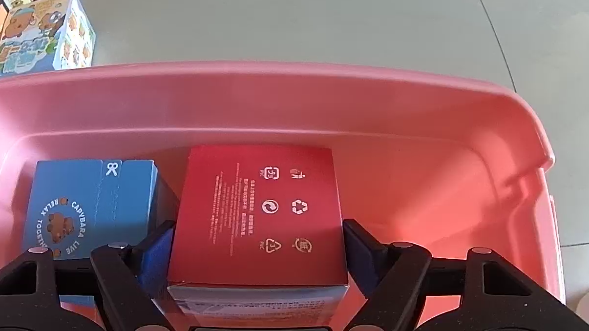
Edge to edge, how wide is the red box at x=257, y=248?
I'd say 5.7cm.
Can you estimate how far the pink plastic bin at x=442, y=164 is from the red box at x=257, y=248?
About 11.2cm apart.
